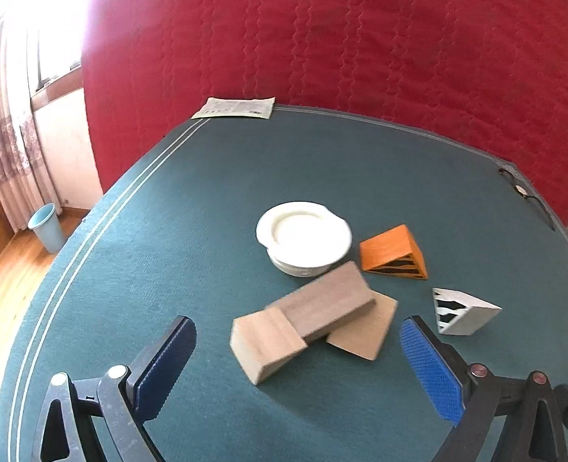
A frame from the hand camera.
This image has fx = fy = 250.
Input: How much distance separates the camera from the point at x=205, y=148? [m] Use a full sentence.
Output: Relative to the camera, the point at x=205, y=148 sits at a depth of 0.318 metres.
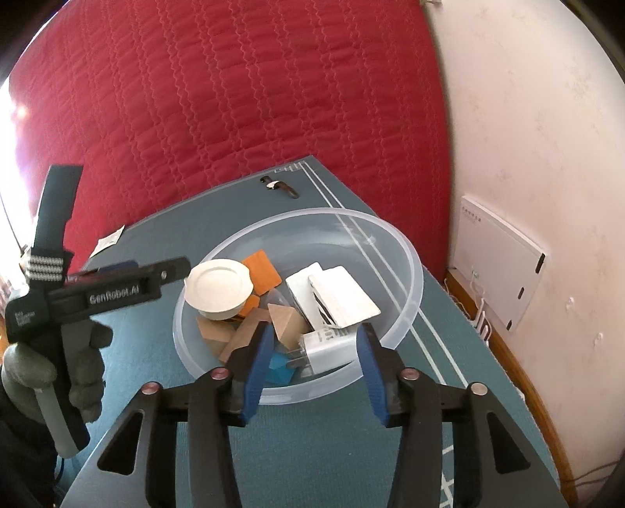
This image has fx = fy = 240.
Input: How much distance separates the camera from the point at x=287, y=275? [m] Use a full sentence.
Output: Relative to the camera, the point at x=287, y=275 sits at a depth of 0.260 metres.
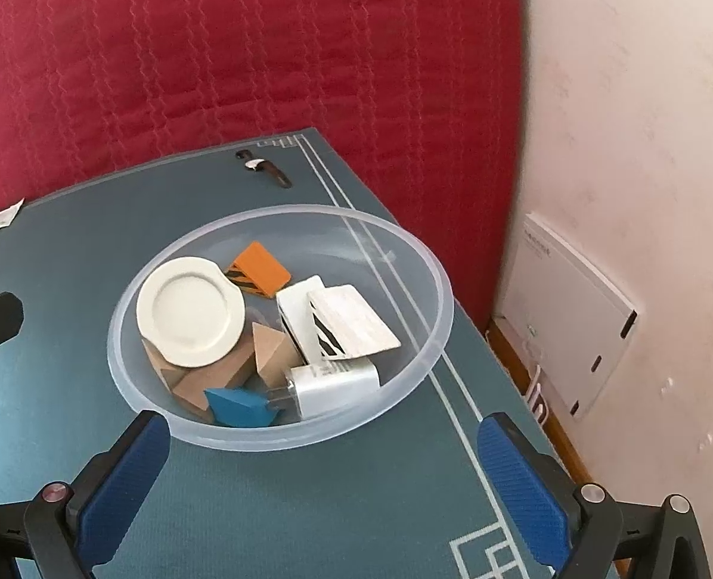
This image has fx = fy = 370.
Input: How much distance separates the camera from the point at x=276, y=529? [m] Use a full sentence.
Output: Relative to the camera, the point at x=276, y=529 sits at a depth of 0.146 metres.
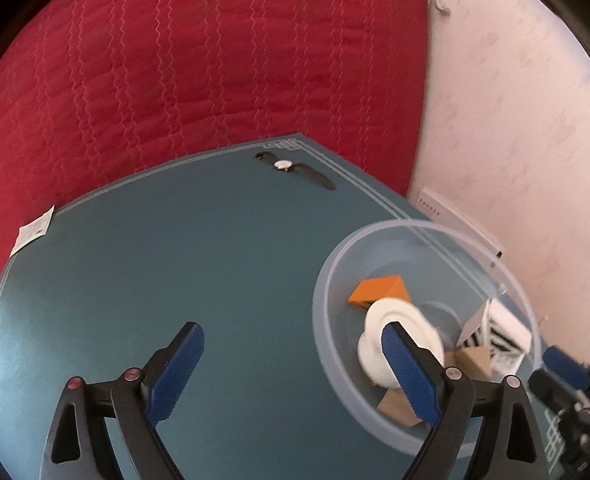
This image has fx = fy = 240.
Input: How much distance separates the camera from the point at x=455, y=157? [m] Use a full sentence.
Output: Relative to the camera, the point at x=455, y=157 sits at a depth of 0.650 metres.
